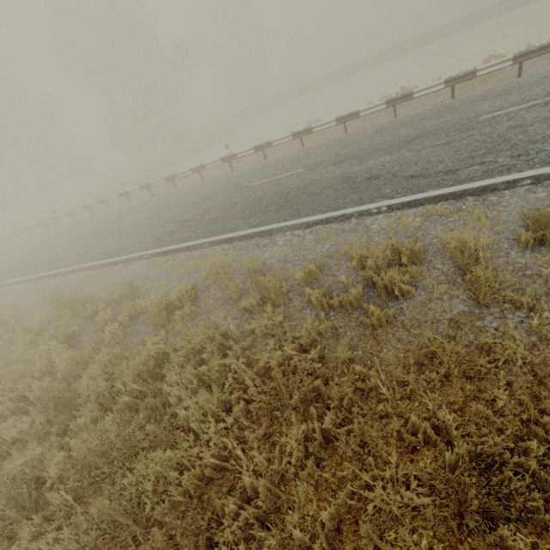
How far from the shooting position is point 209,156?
84.1ft

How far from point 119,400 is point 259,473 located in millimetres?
2629

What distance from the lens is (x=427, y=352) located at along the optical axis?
345 centimetres

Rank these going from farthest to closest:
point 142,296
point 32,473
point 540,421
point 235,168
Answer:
point 235,168
point 142,296
point 32,473
point 540,421

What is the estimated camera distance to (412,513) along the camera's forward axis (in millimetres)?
2354

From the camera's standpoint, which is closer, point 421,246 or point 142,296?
point 421,246

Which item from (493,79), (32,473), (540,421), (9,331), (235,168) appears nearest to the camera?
(540,421)

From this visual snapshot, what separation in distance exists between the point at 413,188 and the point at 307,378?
5006 mm

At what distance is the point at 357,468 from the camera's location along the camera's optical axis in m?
2.86

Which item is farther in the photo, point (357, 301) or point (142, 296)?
point (142, 296)

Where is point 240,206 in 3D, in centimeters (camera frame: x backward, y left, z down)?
(-930, 118, -231)

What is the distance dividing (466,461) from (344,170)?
25.1ft

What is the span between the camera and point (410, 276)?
4406mm

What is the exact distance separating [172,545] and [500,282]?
15.9ft

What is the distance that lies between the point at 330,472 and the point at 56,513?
11.0 ft

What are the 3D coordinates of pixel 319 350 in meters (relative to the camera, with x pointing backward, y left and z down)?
(-3.95, -0.64, 1.08)

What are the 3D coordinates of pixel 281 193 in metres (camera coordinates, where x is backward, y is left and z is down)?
(-8.79, -0.21, -2.60)

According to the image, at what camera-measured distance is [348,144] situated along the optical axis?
10273 mm

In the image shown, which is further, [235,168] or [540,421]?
[235,168]

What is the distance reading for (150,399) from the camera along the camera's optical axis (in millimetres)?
3924
